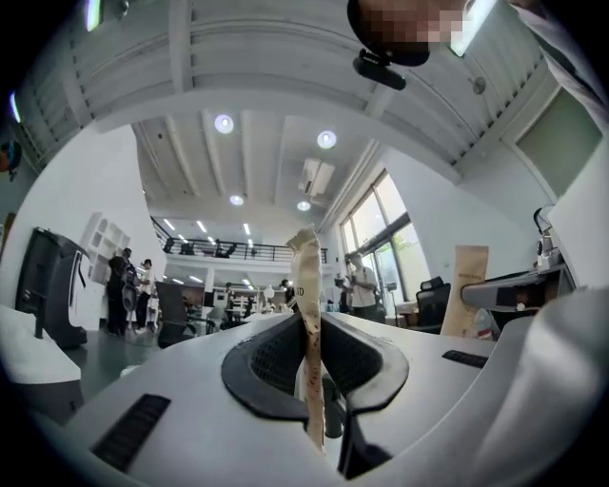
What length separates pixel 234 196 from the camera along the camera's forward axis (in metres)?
4.744

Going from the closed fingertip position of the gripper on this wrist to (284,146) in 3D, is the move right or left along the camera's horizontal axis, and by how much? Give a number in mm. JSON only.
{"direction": "left", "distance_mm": 747}

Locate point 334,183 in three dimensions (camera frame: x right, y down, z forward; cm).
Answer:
(105.4, -237.2, 538.9)

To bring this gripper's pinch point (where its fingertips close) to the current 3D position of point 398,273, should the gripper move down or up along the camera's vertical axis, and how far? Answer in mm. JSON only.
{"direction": "down", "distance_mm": 674}

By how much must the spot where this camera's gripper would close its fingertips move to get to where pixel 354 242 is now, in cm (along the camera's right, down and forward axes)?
(165.5, -8.8, 487.5)

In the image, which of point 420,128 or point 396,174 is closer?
point 420,128

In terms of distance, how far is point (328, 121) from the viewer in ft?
3.446

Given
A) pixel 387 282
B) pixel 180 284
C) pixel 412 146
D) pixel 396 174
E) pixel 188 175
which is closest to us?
pixel 412 146

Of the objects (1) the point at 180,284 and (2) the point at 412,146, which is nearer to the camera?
(2) the point at 412,146

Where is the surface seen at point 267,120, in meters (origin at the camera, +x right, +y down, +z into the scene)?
(-1.174, -3.623, 3.402)

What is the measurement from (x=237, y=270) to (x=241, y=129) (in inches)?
188.96

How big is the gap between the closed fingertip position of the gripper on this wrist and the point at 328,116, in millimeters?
1481

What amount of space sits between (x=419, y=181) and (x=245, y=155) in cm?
497.9

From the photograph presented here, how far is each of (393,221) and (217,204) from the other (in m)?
6.763

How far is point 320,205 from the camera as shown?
630.3cm

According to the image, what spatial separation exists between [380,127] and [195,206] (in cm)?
715.6

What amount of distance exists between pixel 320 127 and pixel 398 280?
4714 millimetres

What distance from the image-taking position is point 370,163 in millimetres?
3658

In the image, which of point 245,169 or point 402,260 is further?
point 245,169

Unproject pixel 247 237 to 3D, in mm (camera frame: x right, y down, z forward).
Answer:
(-2867, -275, 6599)

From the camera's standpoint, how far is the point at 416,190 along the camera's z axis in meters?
2.370

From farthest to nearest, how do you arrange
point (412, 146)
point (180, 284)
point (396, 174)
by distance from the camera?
point (180, 284), point (396, 174), point (412, 146)

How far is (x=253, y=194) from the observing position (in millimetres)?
5980

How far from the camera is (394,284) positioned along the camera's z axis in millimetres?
2130

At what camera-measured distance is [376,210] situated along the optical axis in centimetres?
404.9

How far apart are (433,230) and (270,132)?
495.4 cm

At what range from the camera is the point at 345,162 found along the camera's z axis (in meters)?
4.572
